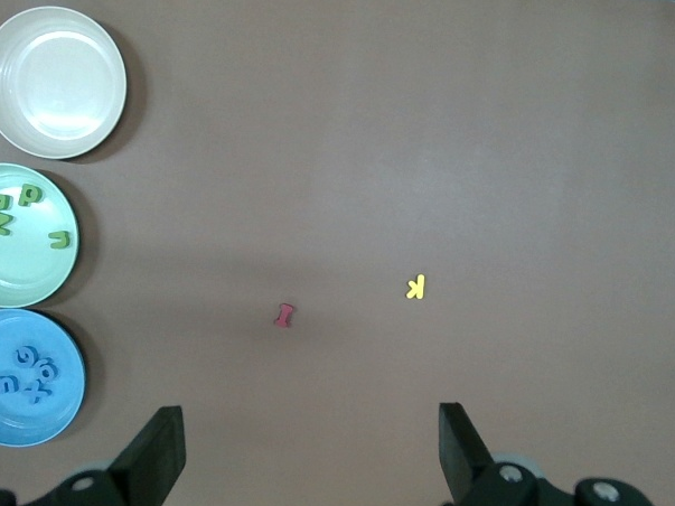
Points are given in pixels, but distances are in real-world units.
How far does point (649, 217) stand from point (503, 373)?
29.2 centimetres

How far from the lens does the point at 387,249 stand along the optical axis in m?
0.600

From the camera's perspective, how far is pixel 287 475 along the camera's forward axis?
62.7 cm

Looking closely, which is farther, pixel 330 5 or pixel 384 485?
pixel 384 485

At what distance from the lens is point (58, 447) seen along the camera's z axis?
25.15 inches

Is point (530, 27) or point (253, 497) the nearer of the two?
point (530, 27)

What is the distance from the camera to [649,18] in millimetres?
566

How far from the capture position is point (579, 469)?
608 mm

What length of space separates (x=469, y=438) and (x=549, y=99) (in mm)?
581

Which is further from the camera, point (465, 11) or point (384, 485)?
point (384, 485)

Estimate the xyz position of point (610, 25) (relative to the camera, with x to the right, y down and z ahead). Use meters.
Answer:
(0.364, -0.304, 0.568)

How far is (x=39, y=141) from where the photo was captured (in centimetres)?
60.1

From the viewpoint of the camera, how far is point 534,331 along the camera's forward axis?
0.598m

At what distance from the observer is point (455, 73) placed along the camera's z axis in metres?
0.581

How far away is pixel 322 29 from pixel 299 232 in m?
0.277

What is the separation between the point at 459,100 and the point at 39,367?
0.700 metres

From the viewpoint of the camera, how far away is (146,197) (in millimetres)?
610

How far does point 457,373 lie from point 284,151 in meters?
0.392

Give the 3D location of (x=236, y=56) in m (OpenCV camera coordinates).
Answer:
(-0.138, -0.270, 0.593)

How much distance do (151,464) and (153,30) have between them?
63.1 centimetres

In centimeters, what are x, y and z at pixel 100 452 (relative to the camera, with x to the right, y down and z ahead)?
(-35.0, 29.5, 63.6)
